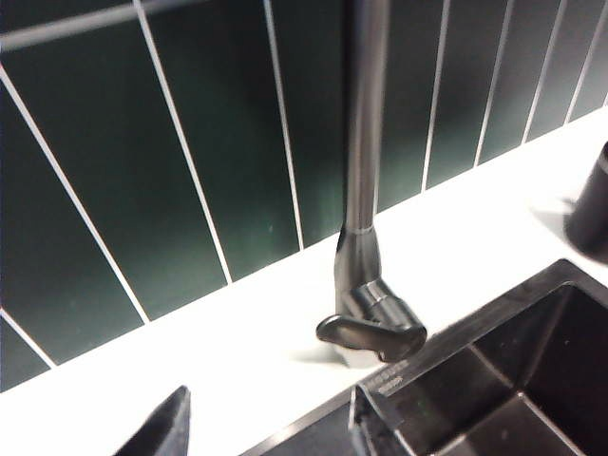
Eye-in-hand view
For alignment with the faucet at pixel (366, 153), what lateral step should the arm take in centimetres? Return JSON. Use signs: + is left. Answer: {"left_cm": -4.2}
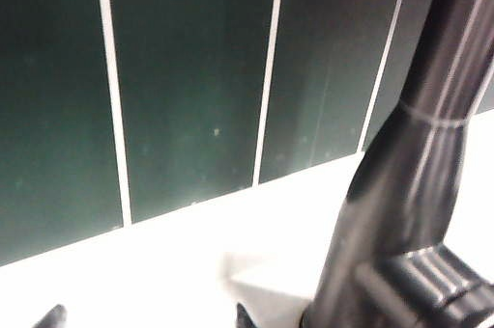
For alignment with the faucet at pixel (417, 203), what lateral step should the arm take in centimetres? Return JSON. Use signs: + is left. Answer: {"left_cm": -9.2}
